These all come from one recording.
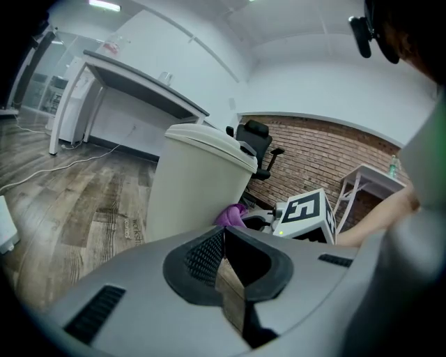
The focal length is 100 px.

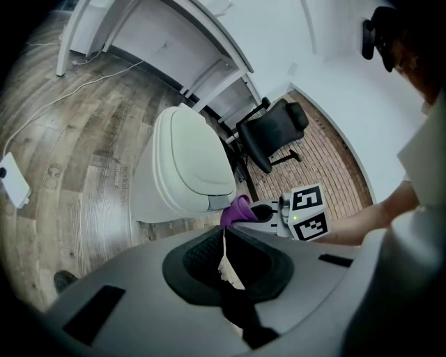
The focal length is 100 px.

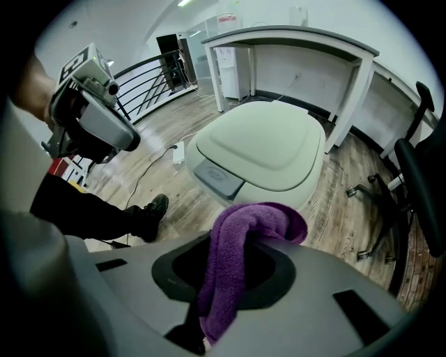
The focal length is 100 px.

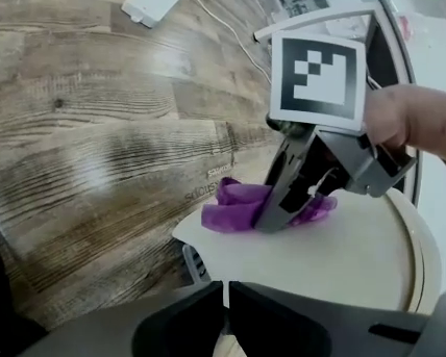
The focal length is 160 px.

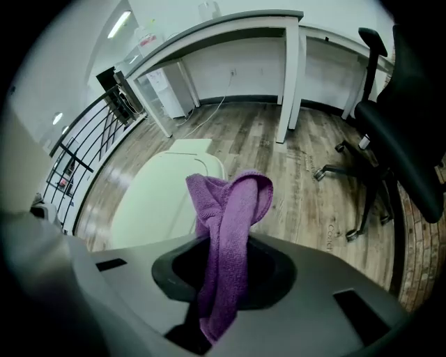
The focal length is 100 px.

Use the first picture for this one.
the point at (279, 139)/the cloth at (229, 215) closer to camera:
the cloth at (229, 215)
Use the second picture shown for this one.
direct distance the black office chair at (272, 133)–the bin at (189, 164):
119.5 centimeters
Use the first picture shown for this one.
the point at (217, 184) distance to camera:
18.2 centimeters
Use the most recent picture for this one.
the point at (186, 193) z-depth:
14.7 centimeters
